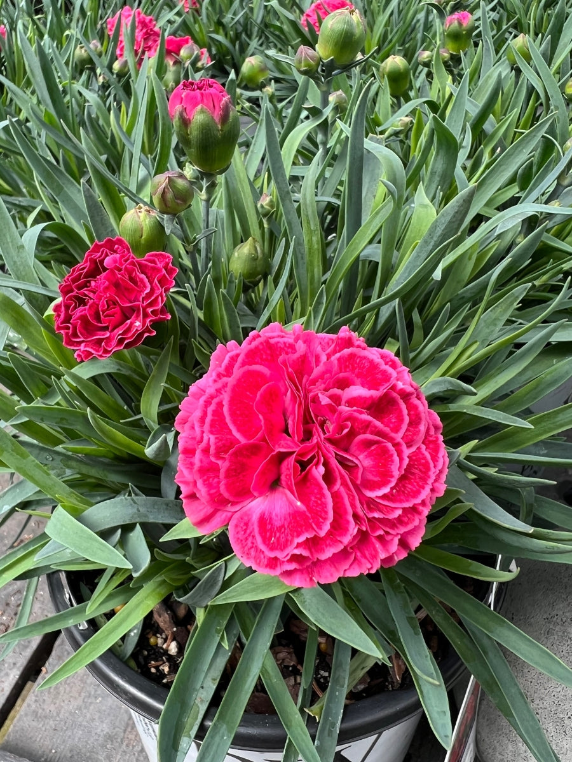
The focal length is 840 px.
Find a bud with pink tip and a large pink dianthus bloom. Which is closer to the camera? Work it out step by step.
Bud with pink tip: pixel (205, 123), depth ≈ 26.0 cm
Large pink dianthus bloom: pixel (309, 454), depth ≈ 21.8 cm
Depths: 21.8 < 26.0
Closer: large pink dianthus bloom
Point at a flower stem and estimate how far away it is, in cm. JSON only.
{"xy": [323, 126], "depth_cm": 36.1}
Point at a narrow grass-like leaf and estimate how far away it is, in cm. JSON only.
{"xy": [407, 625], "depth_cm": 26.4}
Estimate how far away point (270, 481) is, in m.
0.22
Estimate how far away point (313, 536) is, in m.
0.21
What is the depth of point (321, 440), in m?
0.22
